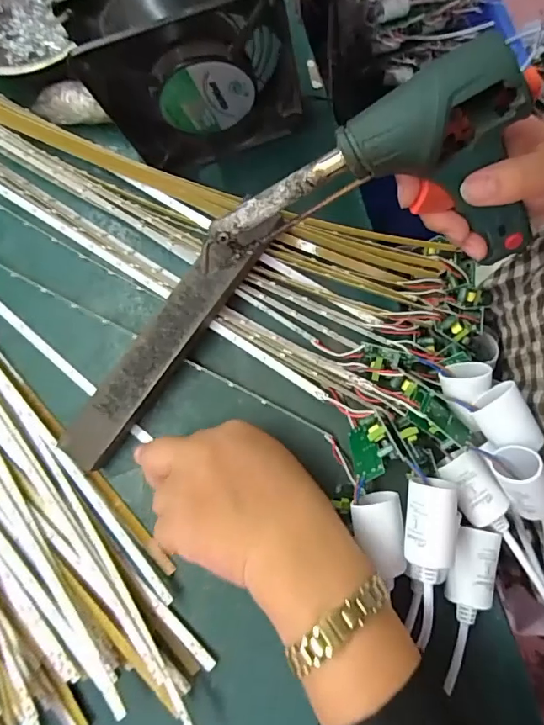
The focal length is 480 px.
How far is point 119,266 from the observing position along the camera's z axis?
0.357 m

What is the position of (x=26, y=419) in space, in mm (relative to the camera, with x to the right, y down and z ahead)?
(-157, 35, 349)

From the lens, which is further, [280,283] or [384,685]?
[280,283]

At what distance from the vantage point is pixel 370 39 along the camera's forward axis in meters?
0.673

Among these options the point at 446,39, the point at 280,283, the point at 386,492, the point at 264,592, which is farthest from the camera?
the point at 446,39

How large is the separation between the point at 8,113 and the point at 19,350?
0.558 ft

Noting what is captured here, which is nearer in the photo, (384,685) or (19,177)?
(384,685)

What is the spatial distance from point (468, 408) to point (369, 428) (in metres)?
0.063

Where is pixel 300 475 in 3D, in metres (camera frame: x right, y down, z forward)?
(0.018, 0.061, 0.269)

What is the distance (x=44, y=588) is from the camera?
0.328m

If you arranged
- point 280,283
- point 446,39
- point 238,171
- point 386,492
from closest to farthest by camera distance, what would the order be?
point 386,492 → point 280,283 → point 238,171 → point 446,39

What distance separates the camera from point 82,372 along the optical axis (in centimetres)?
35.9

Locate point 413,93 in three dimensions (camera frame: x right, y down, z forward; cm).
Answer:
(6.6, -12.5, 20.7)

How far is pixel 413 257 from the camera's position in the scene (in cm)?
33.0

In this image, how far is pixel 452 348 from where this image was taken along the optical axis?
0.310m

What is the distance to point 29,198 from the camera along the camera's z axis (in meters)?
0.377

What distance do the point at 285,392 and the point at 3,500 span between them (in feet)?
0.624

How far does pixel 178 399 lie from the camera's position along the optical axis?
341mm

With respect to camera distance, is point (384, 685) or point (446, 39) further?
point (446, 39)

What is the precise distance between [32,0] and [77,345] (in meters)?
0.295

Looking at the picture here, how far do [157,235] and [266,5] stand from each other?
16.3 centimetres

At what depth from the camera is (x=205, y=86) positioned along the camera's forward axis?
295mm

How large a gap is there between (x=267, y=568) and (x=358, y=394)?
0.412 feet
